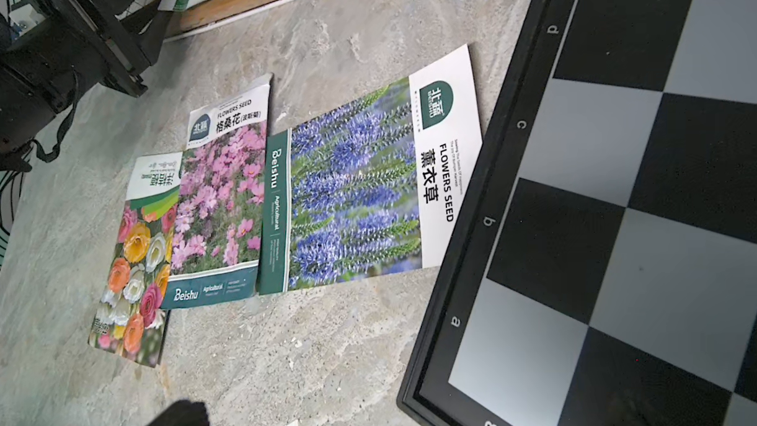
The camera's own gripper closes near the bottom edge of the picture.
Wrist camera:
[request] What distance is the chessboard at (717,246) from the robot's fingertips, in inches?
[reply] 4.2
